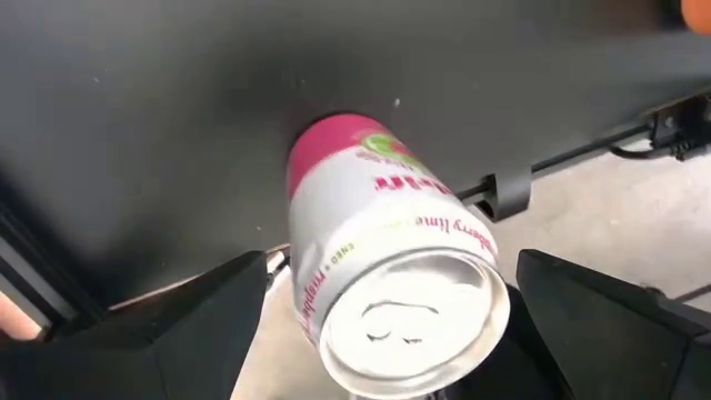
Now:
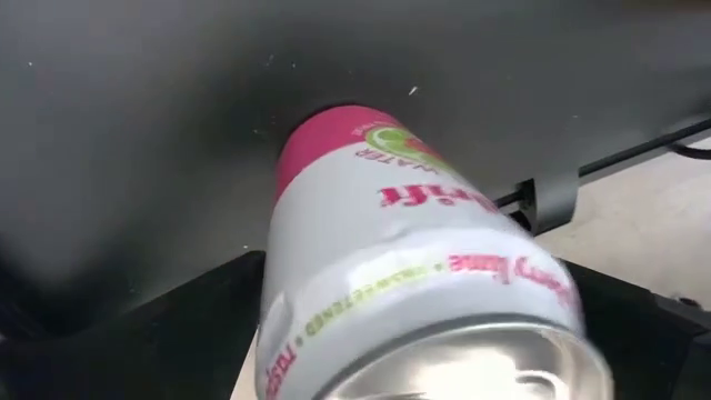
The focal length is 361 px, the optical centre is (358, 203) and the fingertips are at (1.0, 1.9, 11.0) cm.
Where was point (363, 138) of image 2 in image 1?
[360, 142]
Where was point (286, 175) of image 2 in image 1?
[299, 171]
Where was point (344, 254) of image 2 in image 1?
[354, 215]
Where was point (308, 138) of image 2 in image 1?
[314, 141]
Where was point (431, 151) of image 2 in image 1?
[410, 152]
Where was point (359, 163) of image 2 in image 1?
[358, 162]
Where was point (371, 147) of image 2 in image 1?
[366, 150]
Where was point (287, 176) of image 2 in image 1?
[300, 171]
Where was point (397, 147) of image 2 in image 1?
[384, 149]
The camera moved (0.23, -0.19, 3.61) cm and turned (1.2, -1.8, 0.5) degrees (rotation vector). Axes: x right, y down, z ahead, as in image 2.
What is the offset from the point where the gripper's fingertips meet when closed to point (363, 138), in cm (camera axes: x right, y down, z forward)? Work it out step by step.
Match in image 1: (360, 142)
Lens distortion: small
Without the rotation = (360, 142) rotated by (-1.2, 1.8, -0.5) degrees = (371, 150)
Parallax in y = 150 − 138 = 12 px
Pixels from centre = 150 − 203 = -53 px
Depth = (focal length × move down − pixels from centre × move ahead) / parallax = (361 × (-0.19) − (-53) × 3.61) / 12 = (-68.59 − (-191.33)) / 12 = 122.74 / 12 = 10.2 cm
Right of the camera = (x − centre x) × depth / focal length = (363 − 358) × 10.2 / 361 = 0.1 cm
Down from the camera = (y − centre y) × depth / focal length = (138 − 203) × 10.2 / 361 = -1.8 cm
Offset = (right, down, depth) − fingertips = (0.1, -1.8, 10.2) − (1.0, 1.9, 11.0) = (-0.9, -3.7, -0.8) cm
Between the fingers? no
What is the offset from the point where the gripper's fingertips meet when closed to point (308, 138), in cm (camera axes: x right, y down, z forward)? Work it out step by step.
Match in image 1: (314, 141)
Lens distortion: small
Without the rotation = (314, 141) rotated by (-1.2, 1.8, -0.5) degrees = (325, 149)
Parallax in x = 325 − 308 = 17 px
Pixels from centre = 325 − 358 = -33 px
Depth = (focal length × move right − pixels from centre × move ahead) / parallax = (361 × 0.23 − (-33) × 3.61) / 17 = (83.03 − (-119.13)) / 17 = 202.16 / 17 = 11.9 cm
Right of the camera = (x − centre x) × depth / focal length = (308 − 358) × 11.9 / 361 = -1.6 cm
Down from the camera = (y − centre y) × depth / focal length = (138 − 203) × 11.9 / 361 = -2.1 cm
Offset = (right, down, depth) − fingertips = (-1.6, -2.1, 11.9) − (1.0, 1.9, 11.0) = (-2.6, -4.0, 0.9) cm
Between the fingers? no
